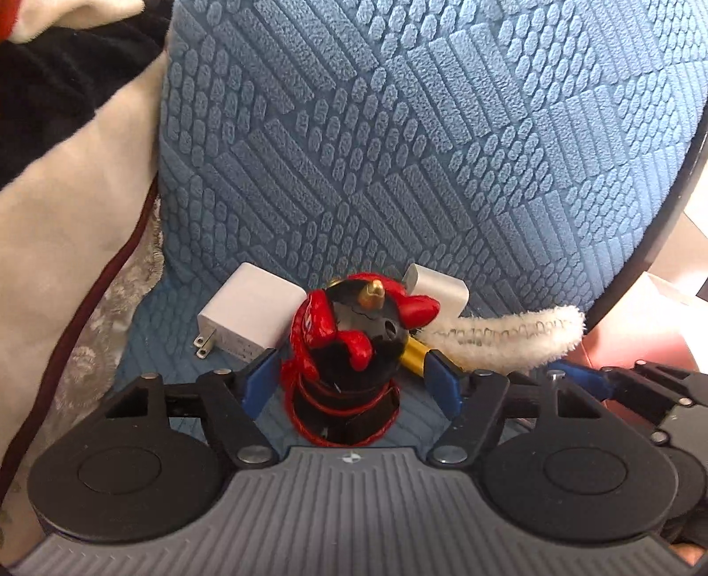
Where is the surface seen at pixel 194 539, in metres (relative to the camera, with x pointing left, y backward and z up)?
(0.026, -0.036, -0.040)

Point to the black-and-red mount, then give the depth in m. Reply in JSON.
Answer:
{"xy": [349, 355], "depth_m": 0.126}

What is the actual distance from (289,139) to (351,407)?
13.7cm

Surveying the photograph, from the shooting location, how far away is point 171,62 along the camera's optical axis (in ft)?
0.39

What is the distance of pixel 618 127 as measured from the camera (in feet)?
0.47

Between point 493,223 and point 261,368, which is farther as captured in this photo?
point 493,223

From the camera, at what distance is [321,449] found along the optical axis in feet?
0.21

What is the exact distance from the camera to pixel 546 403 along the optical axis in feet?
0.25

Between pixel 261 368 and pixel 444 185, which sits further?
pixel 444 185

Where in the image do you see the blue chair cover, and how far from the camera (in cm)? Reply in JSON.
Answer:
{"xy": [399, 146], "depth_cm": 16.6}

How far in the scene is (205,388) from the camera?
0.09 m

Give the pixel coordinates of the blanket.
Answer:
[67, 213]

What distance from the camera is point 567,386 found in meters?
0.09

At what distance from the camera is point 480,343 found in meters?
0.20

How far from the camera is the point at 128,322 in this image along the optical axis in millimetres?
167

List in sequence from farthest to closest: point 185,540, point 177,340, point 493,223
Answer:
point 493,223 > point 177,340 > point 185,540

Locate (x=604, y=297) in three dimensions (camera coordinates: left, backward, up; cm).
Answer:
(-20.8, -22.6, -1.2)

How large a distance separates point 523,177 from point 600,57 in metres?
0.10

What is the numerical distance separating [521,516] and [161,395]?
0.297 feet

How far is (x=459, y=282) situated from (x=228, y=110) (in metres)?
0.18
